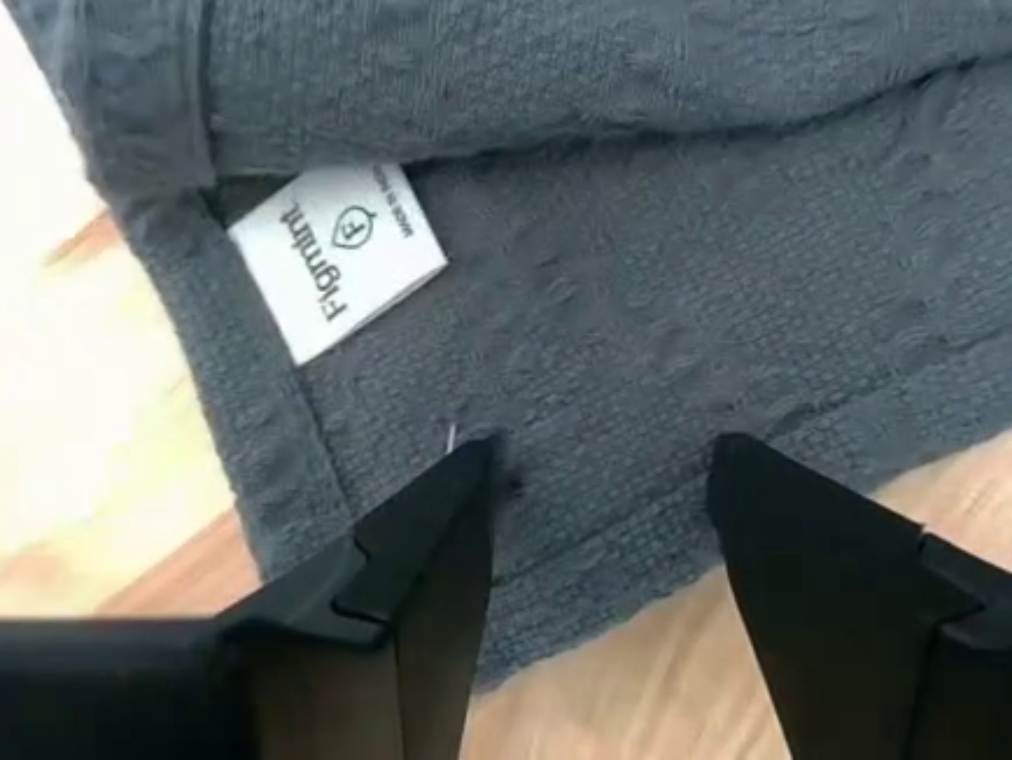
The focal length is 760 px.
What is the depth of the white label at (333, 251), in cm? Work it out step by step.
Physical size ~ 3.0 cm
Opposite edges: (259, 290), (421, 207)
Size in the image = sqrt((421 - 259)**2 + (290 - 207)**2) = 182 px
Depth = focal length * physical size / size in the image = 760 * 3.0 / 182 = 12.5 cm
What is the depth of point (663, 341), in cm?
11.5
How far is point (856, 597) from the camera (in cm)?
6.9
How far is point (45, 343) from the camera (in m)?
0.128
